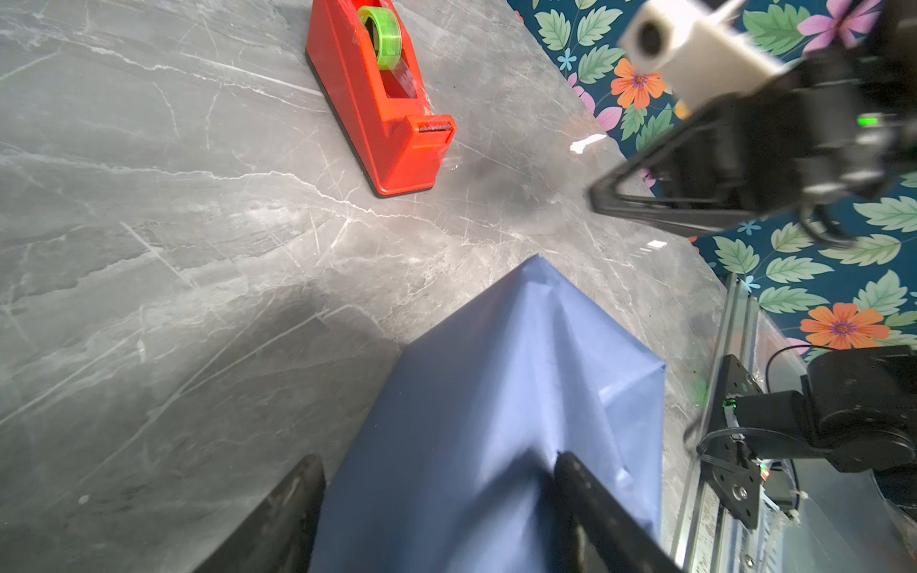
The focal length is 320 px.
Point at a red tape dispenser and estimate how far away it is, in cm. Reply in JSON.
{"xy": [358, 44], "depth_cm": 23.4}
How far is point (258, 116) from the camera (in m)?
0.25
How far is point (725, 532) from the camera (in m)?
0.31
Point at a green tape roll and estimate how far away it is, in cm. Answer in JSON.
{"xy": [380, 20], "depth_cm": 23.8}
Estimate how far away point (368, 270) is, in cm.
24.2
